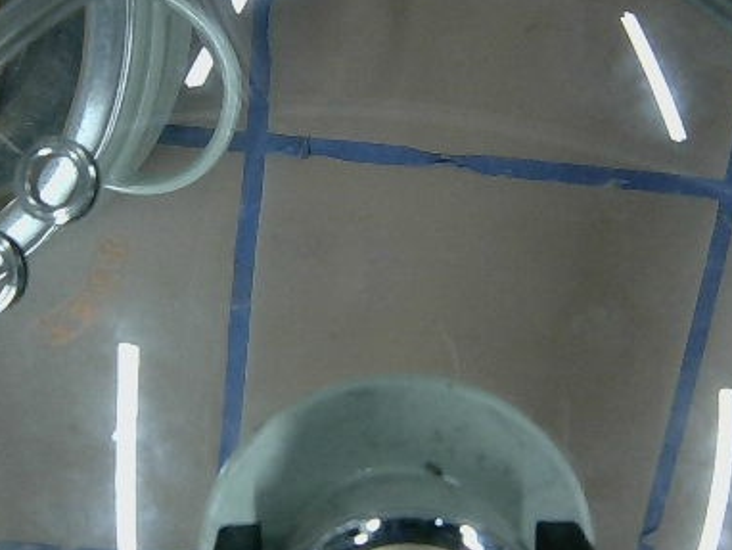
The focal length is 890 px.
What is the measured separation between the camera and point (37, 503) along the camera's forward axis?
1.379 feet

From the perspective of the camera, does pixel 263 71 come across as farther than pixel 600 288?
No

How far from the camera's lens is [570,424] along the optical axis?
0.485 meters

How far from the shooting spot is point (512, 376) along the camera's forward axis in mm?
474

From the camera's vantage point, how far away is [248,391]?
469 millimetres

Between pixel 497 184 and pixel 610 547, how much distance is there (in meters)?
0.220

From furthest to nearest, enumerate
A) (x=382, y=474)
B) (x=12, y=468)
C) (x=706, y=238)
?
(x=706, y=238)
(x=12, y=468)
(x=382, y=474)

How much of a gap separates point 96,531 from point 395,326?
17.7 cm

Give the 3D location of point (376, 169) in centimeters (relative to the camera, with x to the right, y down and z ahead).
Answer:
(0.5, -5.2, 43.7)

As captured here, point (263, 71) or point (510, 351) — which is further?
point (510, 351)

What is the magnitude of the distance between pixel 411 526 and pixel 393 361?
335mm

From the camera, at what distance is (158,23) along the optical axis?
0.289 metres

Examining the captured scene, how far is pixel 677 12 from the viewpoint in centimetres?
18.8

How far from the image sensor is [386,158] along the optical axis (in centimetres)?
43.5

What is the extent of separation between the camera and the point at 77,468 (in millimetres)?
418

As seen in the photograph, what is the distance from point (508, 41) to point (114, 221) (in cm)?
20.5

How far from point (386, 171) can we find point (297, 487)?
30.1 cm

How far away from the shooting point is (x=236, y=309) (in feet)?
1.488

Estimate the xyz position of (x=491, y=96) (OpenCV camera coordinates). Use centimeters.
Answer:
(6.0, -8.6, 42.9)

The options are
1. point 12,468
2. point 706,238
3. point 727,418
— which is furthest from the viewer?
point 727,418

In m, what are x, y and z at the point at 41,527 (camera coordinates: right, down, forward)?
(-0.155, 0.121, 0.423)

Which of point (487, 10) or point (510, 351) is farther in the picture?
point (510, 351)
